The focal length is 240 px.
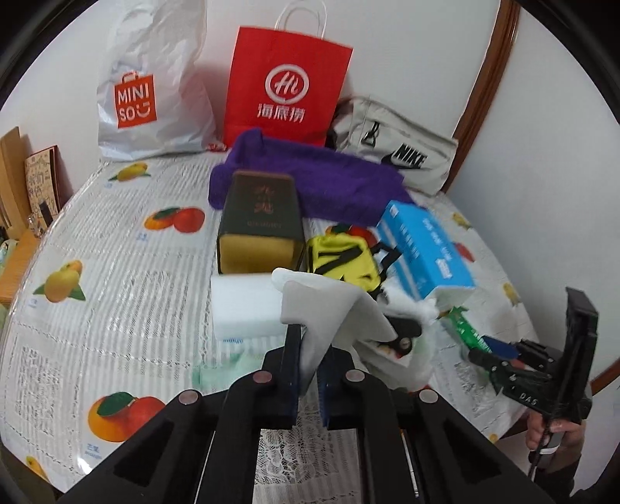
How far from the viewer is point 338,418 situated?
0.203 feet

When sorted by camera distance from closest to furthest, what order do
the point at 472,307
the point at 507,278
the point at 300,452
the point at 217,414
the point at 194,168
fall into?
1. the point at 217,414
2. the point at 300,452
3. the point at 472,307
4. the point at 194,168
5. the point at 507,278

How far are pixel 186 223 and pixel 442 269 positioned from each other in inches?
12.41

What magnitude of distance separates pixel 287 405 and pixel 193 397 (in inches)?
1.18

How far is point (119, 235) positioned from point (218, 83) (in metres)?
0.428

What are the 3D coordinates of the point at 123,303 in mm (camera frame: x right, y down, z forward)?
(-179, 34, 181)

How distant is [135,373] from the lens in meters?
0.146

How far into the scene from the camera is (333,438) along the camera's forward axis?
15.6 centimetres

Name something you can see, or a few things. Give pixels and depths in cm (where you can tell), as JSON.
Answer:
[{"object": "purple towel", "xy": [310, 182]}, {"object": "white Miniso bag", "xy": [147, 89]}, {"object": "white foam block", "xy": [243, 306], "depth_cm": 18.2}, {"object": "red paper bag", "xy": [286, 78], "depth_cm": 34.8}, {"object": "white soft cloth", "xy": [325, 310]}]

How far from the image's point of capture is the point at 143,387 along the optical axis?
0.142 m

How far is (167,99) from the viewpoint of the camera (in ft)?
0.864

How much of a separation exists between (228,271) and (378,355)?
0.162 meters

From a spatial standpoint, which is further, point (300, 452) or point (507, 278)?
point (507, 278)

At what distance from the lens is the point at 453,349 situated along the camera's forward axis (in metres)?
0.242

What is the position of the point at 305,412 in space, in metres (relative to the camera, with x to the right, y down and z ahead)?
(0.000, 0.115, 0.167)

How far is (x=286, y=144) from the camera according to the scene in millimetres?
435

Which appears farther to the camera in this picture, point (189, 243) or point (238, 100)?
point (238, 100)

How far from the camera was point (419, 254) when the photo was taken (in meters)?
0.260
